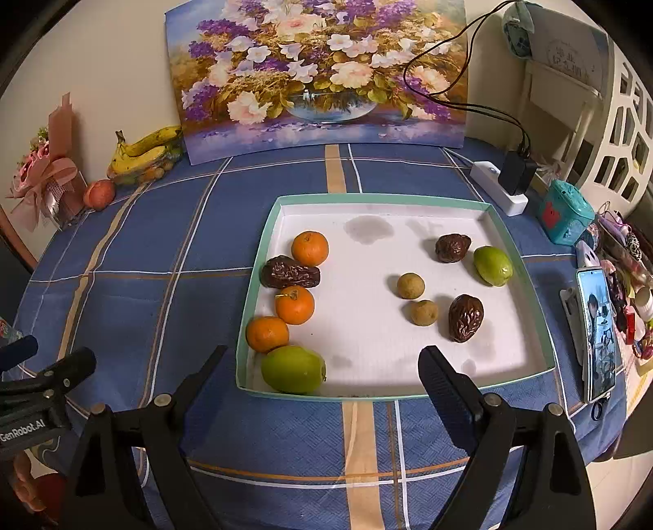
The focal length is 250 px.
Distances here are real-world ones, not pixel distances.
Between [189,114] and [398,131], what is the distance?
0.418 meters

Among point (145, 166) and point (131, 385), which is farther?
point (145, 166)

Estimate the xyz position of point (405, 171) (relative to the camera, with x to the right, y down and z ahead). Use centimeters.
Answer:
(13.0, -17.7, 36.5)

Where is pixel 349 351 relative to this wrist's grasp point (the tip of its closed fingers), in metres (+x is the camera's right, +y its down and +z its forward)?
(0.020, 0.026, 0.083)

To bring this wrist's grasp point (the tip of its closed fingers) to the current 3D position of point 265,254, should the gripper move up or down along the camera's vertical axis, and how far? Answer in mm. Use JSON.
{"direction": "up", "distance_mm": 63}

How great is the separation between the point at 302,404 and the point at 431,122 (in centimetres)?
51.5

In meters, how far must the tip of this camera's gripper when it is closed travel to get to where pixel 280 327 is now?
0.080

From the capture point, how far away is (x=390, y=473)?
14.8 cm

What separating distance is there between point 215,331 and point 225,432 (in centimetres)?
10.1

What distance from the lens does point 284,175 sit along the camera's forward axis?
37.0cm

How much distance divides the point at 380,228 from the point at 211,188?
0.923 ft

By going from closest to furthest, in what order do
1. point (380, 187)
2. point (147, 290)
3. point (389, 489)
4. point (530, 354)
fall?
point (389, 489) → point (530, 354) → point (147, 290) → point (380, 187)

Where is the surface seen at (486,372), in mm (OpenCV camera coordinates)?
(150, 86, 186)

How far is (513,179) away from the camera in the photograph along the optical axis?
0.277 metres

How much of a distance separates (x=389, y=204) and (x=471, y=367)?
8.32 inches

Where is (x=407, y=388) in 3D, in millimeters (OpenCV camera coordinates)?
(69, 91, 189)

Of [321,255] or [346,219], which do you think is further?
[346,219]

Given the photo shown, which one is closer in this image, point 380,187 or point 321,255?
point 321,255

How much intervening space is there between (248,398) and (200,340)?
8.0 cm

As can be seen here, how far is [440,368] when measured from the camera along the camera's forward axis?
8.5 centimetres

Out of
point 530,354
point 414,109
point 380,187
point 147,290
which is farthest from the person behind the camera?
point 414,109

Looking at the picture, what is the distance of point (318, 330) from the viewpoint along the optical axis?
22.5 centimetres

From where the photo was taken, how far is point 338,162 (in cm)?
38.0

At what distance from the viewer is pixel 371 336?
0.218 metres

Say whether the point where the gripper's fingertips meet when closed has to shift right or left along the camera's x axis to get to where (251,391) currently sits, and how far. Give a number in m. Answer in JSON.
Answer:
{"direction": "left", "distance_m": 0.056}

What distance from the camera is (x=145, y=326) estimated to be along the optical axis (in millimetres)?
234

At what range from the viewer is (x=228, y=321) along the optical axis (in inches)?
9.31
